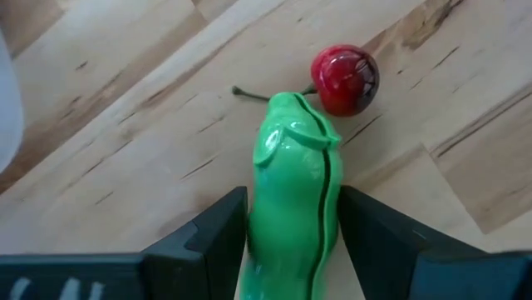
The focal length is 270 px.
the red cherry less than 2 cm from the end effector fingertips no
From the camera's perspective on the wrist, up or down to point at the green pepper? up
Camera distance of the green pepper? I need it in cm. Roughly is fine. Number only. 8
